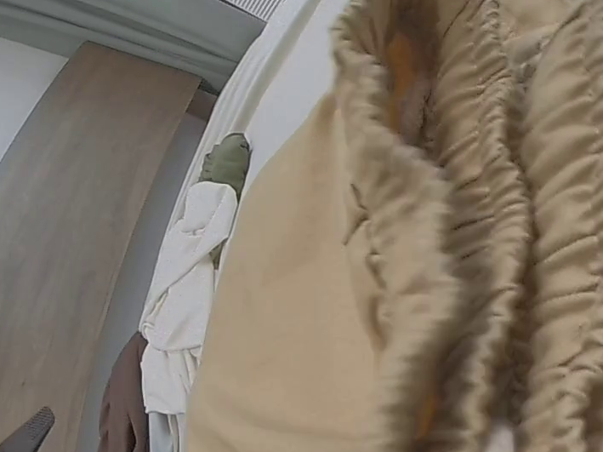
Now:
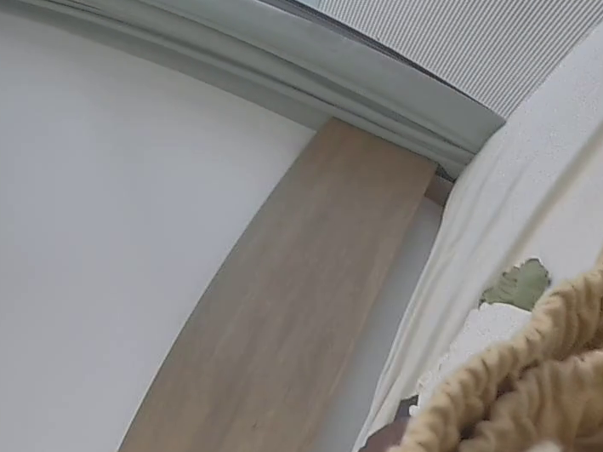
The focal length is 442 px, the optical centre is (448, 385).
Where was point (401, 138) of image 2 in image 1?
[159, 54]
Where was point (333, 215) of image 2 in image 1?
[87, 144]
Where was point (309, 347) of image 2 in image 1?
[69, 288]
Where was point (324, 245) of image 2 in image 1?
[78, 177]
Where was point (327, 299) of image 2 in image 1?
[84, 233]
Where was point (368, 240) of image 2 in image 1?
[126, 165]
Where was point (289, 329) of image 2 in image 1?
[46, 273]
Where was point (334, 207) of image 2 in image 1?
[88, 135]
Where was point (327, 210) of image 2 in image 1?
[80, 140]
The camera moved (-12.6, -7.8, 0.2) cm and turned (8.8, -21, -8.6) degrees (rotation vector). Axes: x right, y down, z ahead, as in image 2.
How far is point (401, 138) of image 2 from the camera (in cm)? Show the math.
Match in image 1: (159, 54)
Lens distortion: too large to triangulate
Depth: about 126.6 cm
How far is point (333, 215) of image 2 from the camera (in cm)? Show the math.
Match in image 1: (87, 144)
Lens distortion: too large to triangulate
Depth: about 116.3 cm
